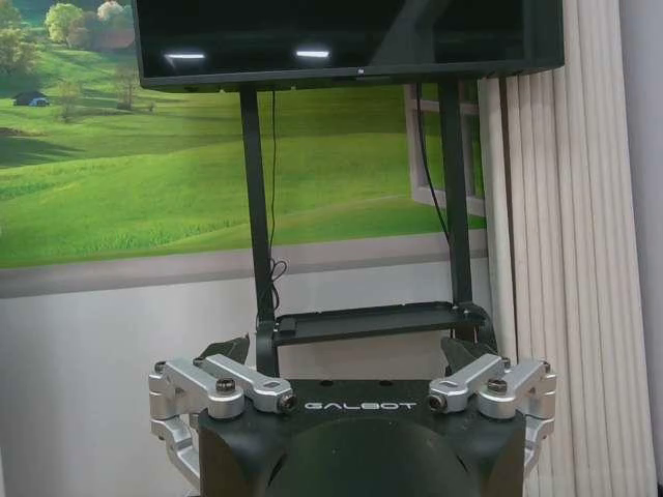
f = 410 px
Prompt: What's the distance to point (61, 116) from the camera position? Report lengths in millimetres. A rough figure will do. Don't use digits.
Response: One thousand one hundred six millimetres

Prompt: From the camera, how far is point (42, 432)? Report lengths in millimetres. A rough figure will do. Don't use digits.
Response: One thousand one hundred forty millimetres

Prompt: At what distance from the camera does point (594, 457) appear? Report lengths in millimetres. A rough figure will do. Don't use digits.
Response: One thousand thirty-nine millimetres

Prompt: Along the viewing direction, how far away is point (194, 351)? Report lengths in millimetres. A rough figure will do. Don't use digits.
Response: One thousand one hundred forty-six millimetres

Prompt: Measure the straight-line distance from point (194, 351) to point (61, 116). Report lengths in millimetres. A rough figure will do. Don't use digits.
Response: Seven hundred forty-six millimetres

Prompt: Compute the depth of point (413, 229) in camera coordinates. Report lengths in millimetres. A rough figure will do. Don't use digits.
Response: One thousand one hundred forty-nine millimetres

